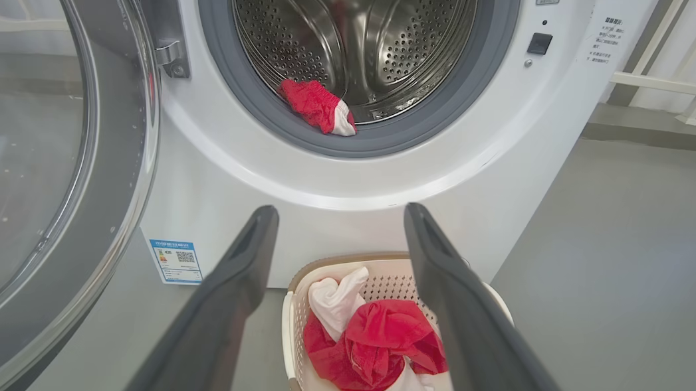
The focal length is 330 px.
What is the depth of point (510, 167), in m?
0.432
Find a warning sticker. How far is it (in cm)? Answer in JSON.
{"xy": [178, 269], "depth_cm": 52.9}
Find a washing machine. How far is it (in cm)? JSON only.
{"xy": [114, 41], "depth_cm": 25.7}
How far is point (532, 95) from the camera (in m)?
0.392
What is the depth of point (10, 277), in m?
0.212
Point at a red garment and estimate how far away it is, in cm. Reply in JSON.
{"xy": [358, 362], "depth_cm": 40.6}
